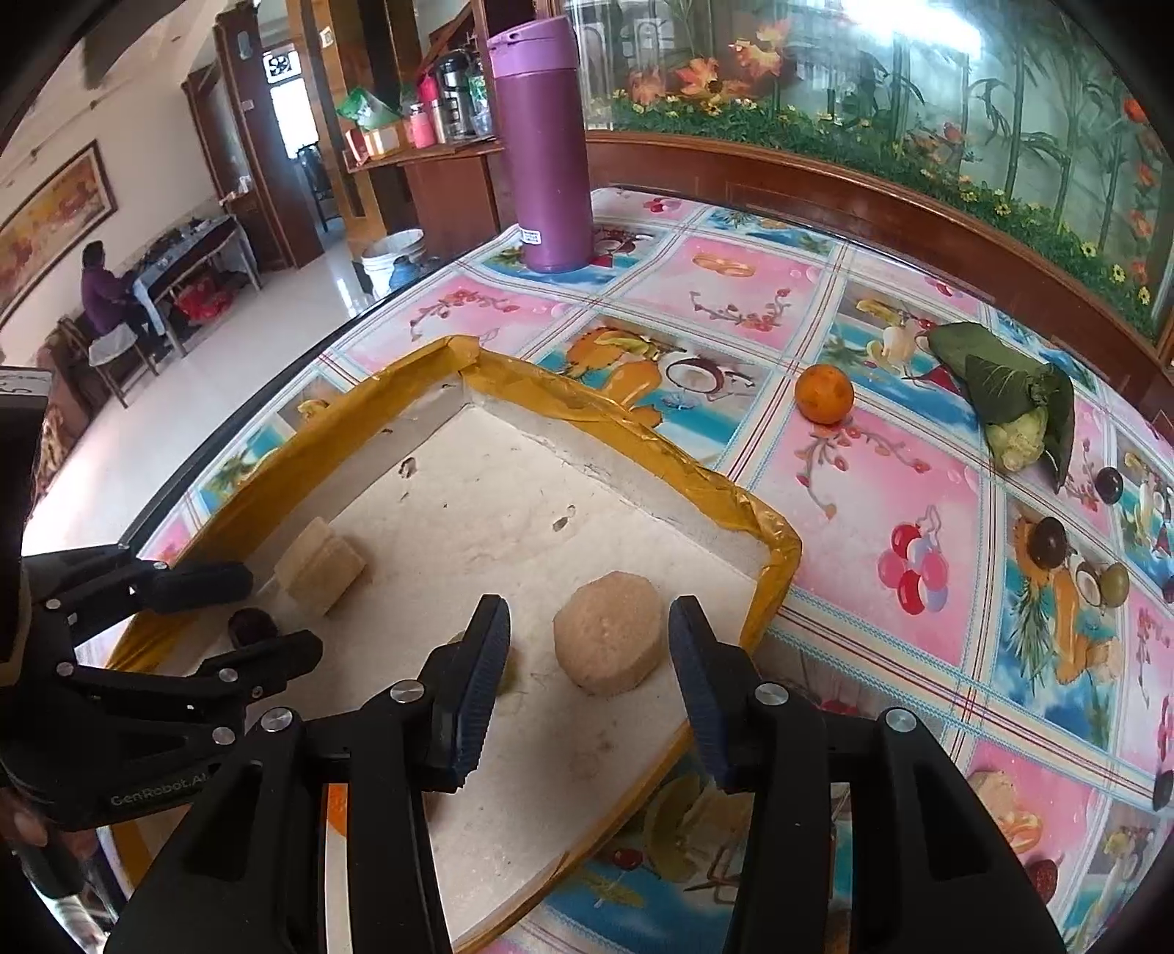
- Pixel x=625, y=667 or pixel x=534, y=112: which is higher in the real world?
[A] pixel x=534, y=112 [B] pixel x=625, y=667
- A
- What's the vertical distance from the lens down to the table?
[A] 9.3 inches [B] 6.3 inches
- B
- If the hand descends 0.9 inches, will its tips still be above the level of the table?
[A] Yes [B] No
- A
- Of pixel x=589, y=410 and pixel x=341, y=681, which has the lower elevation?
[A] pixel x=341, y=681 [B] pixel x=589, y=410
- A
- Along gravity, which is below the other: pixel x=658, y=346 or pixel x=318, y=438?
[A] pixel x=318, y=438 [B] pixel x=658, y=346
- B
